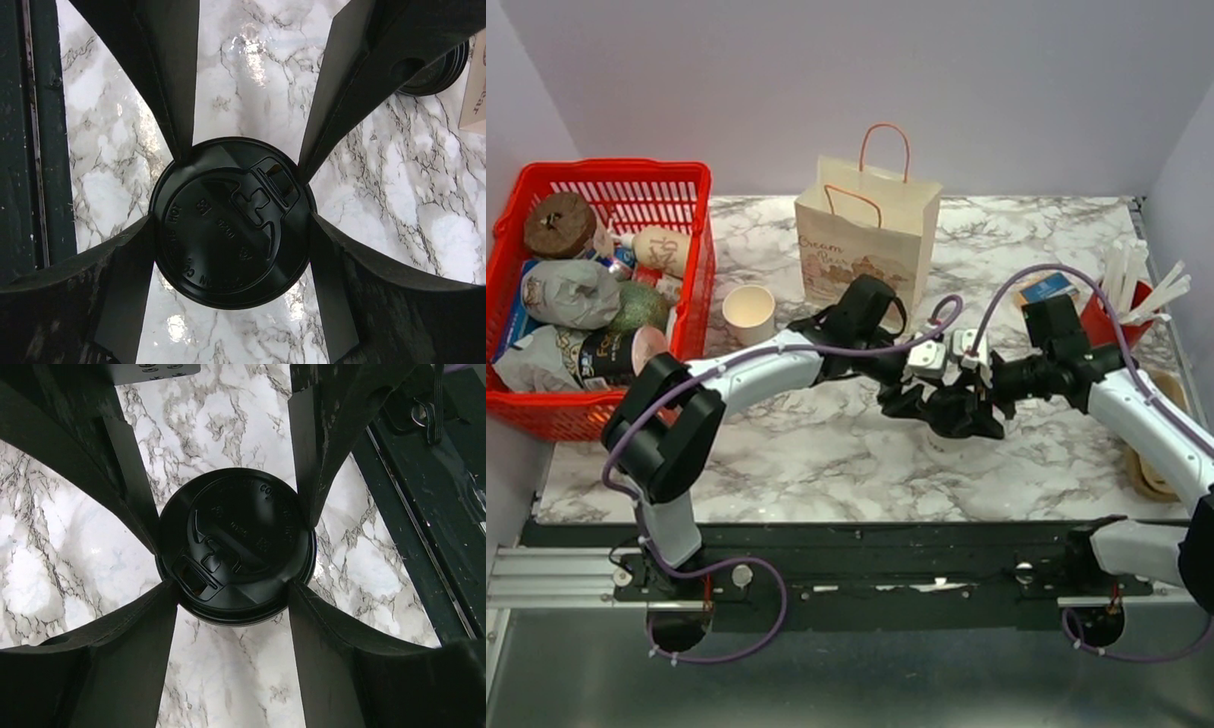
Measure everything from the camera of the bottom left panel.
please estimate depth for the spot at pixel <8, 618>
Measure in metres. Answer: approximately 0.263 metres
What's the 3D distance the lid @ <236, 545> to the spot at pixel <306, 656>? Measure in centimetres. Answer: approximately 6.7 centimetres
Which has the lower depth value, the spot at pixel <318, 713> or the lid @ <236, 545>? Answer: the spot at pixel <318, 713>
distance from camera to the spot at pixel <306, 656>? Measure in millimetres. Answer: approximately 107 millimetres
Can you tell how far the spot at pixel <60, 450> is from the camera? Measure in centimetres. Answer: approximately 8.6 centimetres
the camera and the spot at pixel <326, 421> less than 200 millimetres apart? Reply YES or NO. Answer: YES
